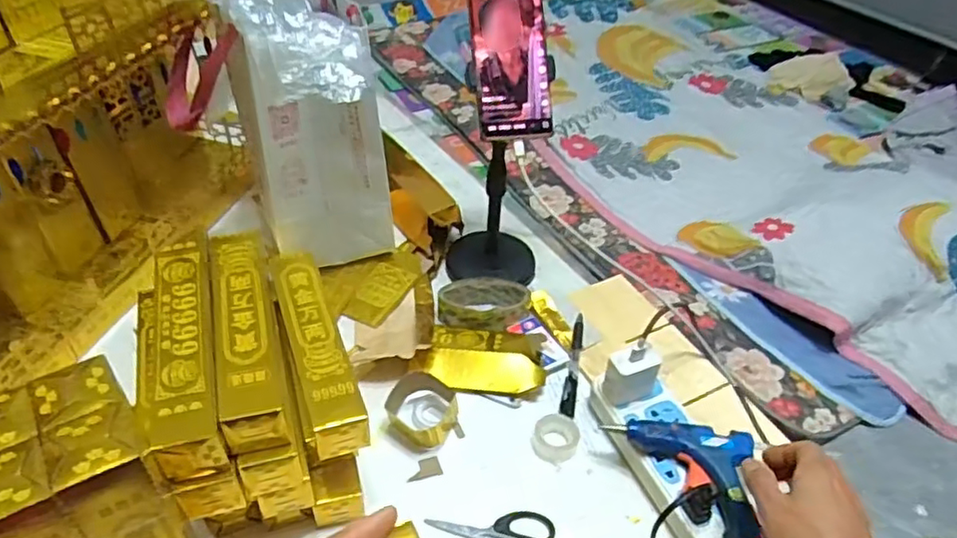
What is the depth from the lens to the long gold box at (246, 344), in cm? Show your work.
Opposite edges: (230, 235), (260, 450)
Real size across the view ≈ 17.5 cm
Apparent size = √((260 - 230)² + (450 - 235)²) = 217 px
Focal length ≈ 640 px
Depth = focal length × real size / apparent size = 640 × 17.5 / 217 = 51.6 cm
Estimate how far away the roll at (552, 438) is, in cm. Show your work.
Opposite edges: (556, 413), (556, 464)
Real size across the view ≈ 4.9 cm
Apparent size = 464 - 413 = 51 px
Depth = focal length × real size / apparent size = 640 × 4.9 / 51 = 61.5 cm
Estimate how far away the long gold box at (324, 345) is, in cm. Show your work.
Opposite edges: (298, 254), (343, 457)
Real size across the view ≈ 18.2 cm
Apparent size = √((343 - 298)² + (457 - 254)²) = 208 px
Depth = focal length × real size / apparent size = 640 × 18.2 / 208 = 56.0 cm
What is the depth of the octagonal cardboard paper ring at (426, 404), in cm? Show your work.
Opposite edges: (390, 391), (451, 431)
Real size across the view ≈ 7.1 cm
Apparent size = √((451 - 390)² + (431 - 391)²) = 73 px
Depth = focal length × real size / apparent size = 640 × 7.1 / 73 = 62.2 cm
